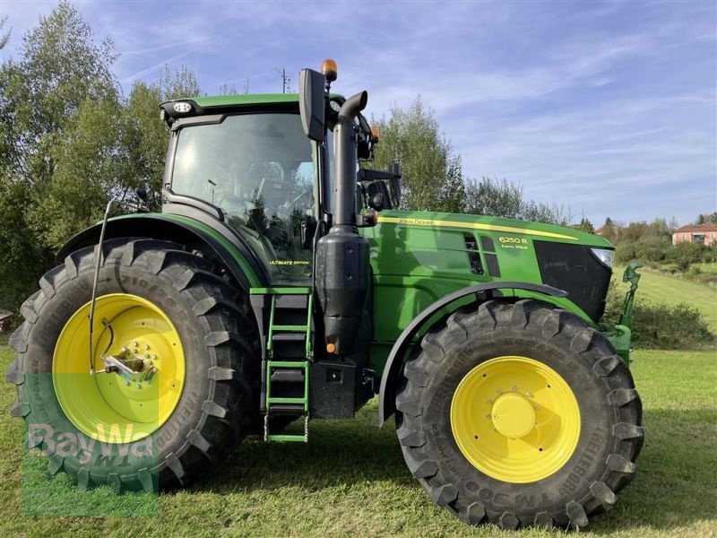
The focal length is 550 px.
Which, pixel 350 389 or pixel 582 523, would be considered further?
pixel 350 389

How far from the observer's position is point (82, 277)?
3643mm

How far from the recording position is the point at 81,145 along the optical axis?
576 inches

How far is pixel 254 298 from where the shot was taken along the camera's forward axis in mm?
3637

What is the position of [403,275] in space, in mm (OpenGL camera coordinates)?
(314, -47, -3834)

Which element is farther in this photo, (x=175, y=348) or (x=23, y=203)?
(x=23, y=203)

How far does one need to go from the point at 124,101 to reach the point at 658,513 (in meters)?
16.8

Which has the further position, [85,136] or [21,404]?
[85,136]

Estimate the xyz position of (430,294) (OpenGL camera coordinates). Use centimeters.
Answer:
(50, -18, -381)

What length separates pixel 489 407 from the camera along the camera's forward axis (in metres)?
3.33

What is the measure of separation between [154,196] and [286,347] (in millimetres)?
13203

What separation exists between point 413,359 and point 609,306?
555 inches

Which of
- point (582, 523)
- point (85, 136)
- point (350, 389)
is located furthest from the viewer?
point (85, 136)

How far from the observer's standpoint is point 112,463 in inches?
138

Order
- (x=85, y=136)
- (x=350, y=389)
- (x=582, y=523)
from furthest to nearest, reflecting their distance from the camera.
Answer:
(x=85, y=136), (x=350, y=389), (x=582, y=523)

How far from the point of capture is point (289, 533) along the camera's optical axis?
304cm

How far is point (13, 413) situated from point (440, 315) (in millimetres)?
2913

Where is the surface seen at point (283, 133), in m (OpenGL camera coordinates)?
(-0.53, 0.96, -3.89)

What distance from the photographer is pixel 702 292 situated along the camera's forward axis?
24.5m

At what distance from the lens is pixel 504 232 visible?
3873 mm

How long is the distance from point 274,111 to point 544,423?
2.72m

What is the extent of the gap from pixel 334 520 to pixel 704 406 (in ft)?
19.0

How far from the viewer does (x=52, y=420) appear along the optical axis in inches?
142
